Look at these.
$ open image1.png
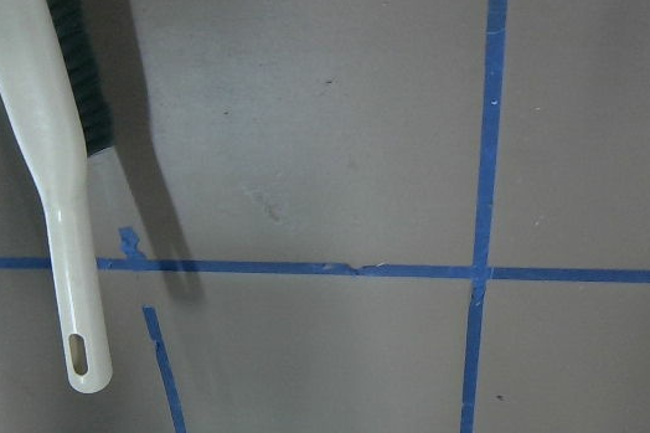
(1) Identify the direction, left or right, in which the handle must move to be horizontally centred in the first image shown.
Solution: Right.
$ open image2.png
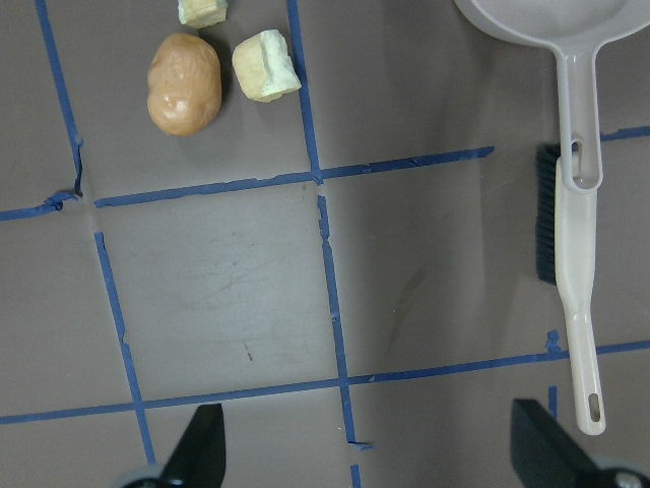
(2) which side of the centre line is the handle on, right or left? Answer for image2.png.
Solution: Right.
